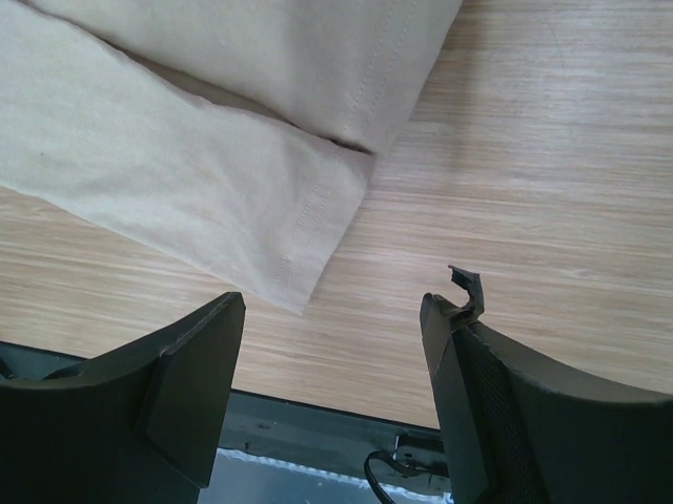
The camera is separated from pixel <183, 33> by 16.7 cm.
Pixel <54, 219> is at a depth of 26.5 cm.
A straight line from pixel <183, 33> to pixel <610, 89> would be 16.5 cm long.
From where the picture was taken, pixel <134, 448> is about 7.2 cm away.
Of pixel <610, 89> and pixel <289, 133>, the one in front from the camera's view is pixel <610, 89>.
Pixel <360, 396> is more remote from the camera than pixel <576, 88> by 16.5 cm.
